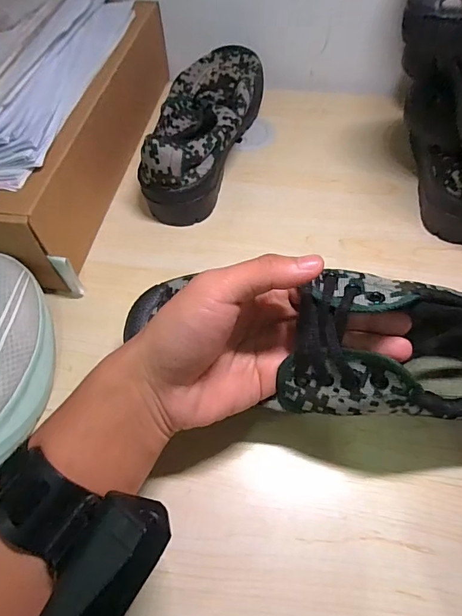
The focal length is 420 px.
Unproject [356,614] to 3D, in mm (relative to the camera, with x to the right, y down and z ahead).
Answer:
(71, 174, 231)

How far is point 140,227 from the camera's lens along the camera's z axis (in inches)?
16.22

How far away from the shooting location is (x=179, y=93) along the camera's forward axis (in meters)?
0.467

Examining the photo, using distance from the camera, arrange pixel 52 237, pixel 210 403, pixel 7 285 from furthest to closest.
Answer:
pixel 52 237
pixel 7 285
pixel 210 403

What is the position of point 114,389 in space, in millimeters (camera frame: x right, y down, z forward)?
(-62, 43, 220)

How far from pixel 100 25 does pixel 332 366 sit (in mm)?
428

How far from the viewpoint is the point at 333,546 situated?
0.251 meters

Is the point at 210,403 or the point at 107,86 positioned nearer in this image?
the point at 210,403

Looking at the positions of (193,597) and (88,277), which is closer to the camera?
(193,597)

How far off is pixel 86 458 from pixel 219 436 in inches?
4.18

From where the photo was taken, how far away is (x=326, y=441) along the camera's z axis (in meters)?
0.287

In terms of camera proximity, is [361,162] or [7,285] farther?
[361,162]

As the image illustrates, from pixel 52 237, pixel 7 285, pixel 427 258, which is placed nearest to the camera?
pixel 7 285

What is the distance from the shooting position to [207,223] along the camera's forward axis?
1.342ft

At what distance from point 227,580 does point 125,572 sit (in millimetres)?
90

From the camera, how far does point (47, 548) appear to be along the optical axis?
199 millimetres

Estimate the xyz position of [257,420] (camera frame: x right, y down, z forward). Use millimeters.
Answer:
(19, 82, 299)

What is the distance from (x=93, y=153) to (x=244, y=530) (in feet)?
1.111

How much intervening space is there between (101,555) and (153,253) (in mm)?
265

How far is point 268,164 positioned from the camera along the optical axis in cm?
45.3

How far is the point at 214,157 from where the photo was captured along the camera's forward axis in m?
0.383

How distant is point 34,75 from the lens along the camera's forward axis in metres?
0.373

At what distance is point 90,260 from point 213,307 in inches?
8.89
